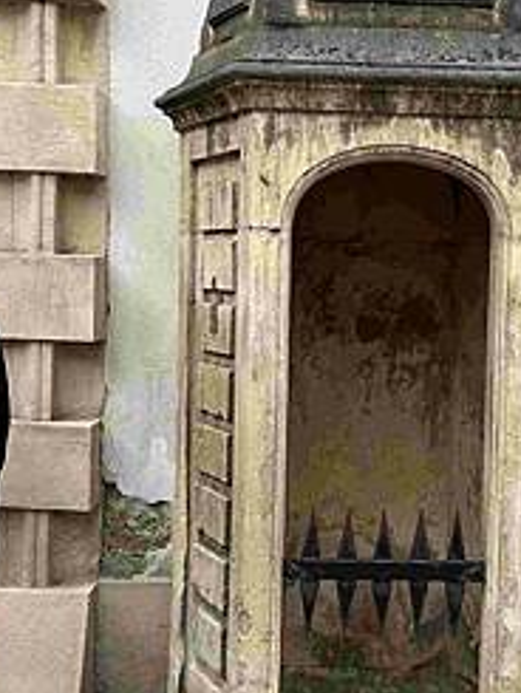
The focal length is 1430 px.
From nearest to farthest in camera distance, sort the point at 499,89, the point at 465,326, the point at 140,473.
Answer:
the point at 499,89 → the point at 465,326 → the point at 140,473

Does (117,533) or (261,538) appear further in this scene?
(117,533)

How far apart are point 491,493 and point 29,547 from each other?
75.8 inches

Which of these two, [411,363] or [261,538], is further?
[411,363]

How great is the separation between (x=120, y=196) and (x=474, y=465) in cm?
167

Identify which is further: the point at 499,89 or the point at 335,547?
the point at 335,547

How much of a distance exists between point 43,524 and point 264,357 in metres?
1.68

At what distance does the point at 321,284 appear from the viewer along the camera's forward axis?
4.27m

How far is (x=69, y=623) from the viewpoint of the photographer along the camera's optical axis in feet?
15.9

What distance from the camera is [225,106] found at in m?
3.55

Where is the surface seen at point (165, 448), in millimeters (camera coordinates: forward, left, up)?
(5045, 329, -357)

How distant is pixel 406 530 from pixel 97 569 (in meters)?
1.27

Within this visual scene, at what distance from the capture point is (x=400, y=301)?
13.9 feet

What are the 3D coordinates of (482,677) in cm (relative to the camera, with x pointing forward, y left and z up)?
(356, -56, -83)

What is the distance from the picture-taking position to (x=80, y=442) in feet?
16.0

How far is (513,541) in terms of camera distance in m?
3.51

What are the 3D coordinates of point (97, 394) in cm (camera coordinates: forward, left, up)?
(499, 56, -17)

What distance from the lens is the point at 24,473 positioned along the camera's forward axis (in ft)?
15.9

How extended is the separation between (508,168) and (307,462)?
1268mm

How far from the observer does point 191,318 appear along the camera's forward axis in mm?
3996

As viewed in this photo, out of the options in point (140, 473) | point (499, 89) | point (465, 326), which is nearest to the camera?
point (499, 89)

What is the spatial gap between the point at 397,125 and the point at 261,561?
1113mm

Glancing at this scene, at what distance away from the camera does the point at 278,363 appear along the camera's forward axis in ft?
11.5
